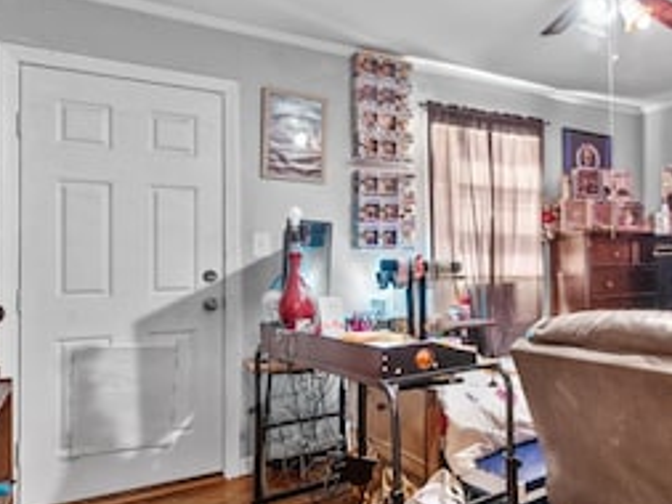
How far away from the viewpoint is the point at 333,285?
414 centimetres

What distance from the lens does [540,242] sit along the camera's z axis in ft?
15.7

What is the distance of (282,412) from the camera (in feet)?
13.1

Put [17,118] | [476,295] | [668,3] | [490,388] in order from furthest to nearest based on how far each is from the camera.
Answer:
1. [476,295]
2. [17,118]
3. [490,388]
4. [668,3]

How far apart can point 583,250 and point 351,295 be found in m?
1.61

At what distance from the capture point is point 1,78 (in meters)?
3.57

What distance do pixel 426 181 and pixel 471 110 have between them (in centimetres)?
63

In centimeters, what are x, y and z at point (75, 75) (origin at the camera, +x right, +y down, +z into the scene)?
(-113, -84, 370)

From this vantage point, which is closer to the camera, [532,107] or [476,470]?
[476,470]

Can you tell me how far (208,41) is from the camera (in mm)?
3949

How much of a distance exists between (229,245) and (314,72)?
1.13 meters

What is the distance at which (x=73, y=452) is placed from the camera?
3.65 meters

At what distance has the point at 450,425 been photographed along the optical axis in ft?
9.17

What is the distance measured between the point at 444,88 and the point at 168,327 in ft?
7.48

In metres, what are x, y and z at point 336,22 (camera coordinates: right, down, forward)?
(0.06, -1.25, 3.82)

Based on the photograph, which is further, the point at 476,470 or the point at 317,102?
the point at 317,102

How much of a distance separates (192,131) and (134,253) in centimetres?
69

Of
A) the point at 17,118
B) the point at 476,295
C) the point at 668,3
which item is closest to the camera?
the point at 668,3

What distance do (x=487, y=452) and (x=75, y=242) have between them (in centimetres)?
222

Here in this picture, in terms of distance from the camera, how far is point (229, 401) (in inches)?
153

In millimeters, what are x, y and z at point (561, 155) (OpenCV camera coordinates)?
(1762, -758, 4933)

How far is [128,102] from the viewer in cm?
377

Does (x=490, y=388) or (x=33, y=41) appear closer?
(x=490, y=388)
